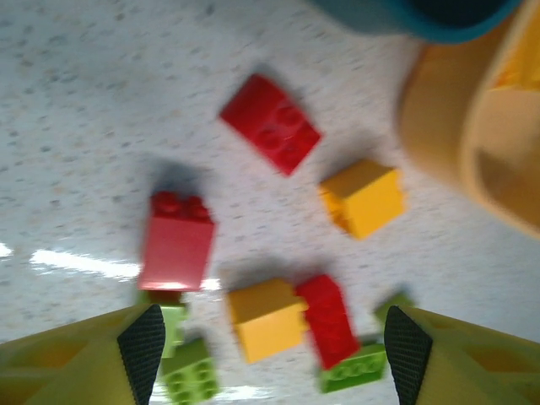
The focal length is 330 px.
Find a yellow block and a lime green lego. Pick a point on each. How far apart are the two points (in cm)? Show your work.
Yellow block: pixel (267, 316), depth ≈ 18.9 cm
Lime green lego: pixel (188, 373), depth ≈ 19.6 cm
Difference in the image plane ≈ 6.0 cm
Depth difference = 19.6 - 18.9 = 0.7 cm
Distance = √(difference in the image plane² + depth difference²) = √(6.0² + 0.7²) = 6.0 cm
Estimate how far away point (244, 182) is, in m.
0.193
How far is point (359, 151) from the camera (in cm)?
21.6
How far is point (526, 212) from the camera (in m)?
0.244
